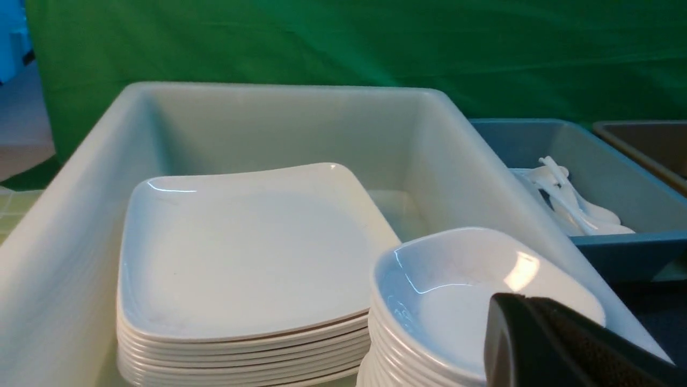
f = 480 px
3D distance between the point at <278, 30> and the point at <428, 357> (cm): 49
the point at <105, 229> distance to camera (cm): 42
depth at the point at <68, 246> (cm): 37
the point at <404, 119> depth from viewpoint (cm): 61
